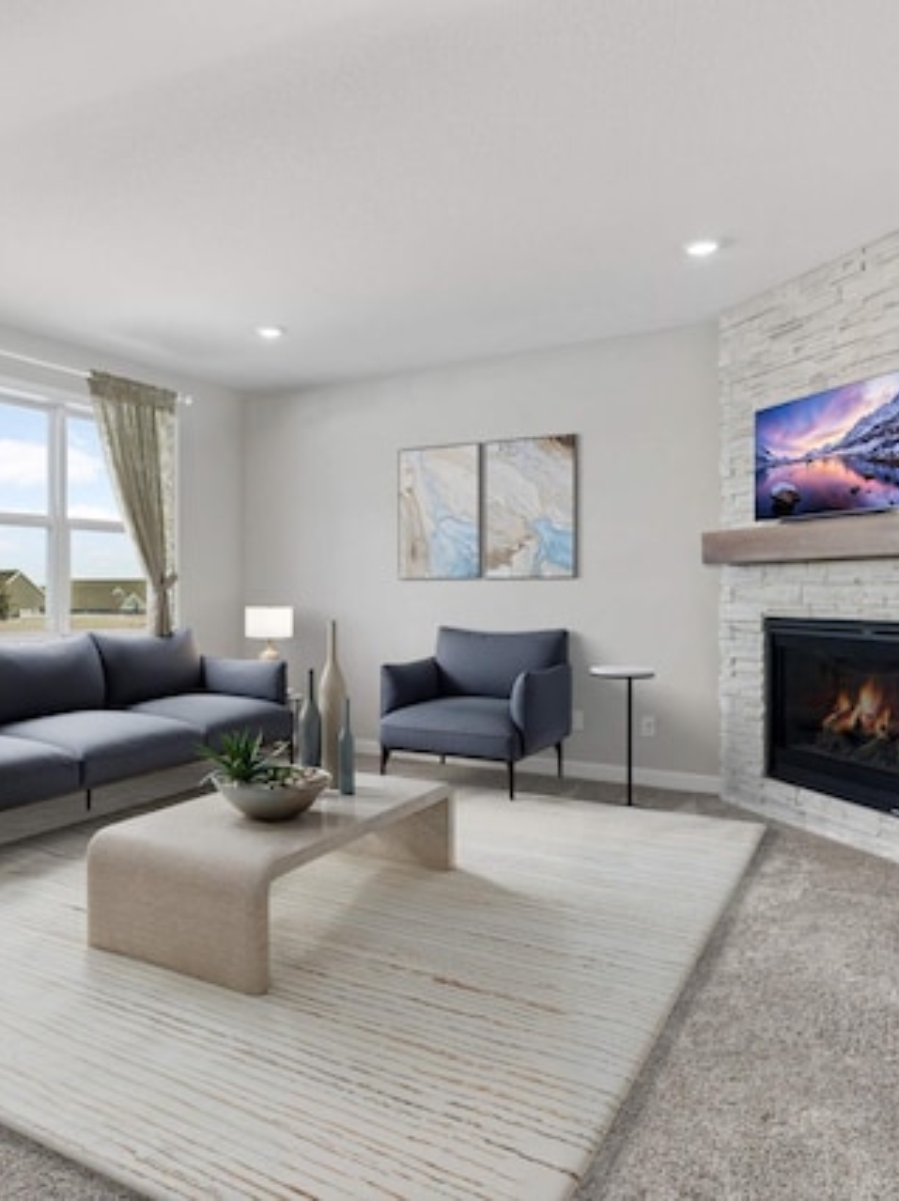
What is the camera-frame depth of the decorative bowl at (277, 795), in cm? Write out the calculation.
Edge pixels: (215, 789), (330, 785)
Real span parallel to the image plane ≈ 36.5 cm
Span in pixels = √((330 − 215)² + (789 − 785)²) = 115 px
Focal length ≈ 930 px
Depth = focal length × real span / span in pixels = 930 × 36.5 / 115 = 295.2 cm
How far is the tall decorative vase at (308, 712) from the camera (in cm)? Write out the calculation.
Edge pixels: (309, 668), (309, 766)
Real span parallel to the image plane ≈ 36.2 cm
Span in pixels = 766 − 668 = 98 px
Depth = focal length × real span / span in pixels = 930 × 36.2 / 98 = 343.5 cm
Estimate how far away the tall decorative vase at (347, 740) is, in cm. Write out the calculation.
Edge pixels: (346, 698), (346, 795)
Real span parallel to the image plane ≈ 35.5 cm
Span in pixels = 795 − 698 = 97 px
Depth = focal length × real span / span in pixels = 930 × 35.5 / 97 = 340.4 cm
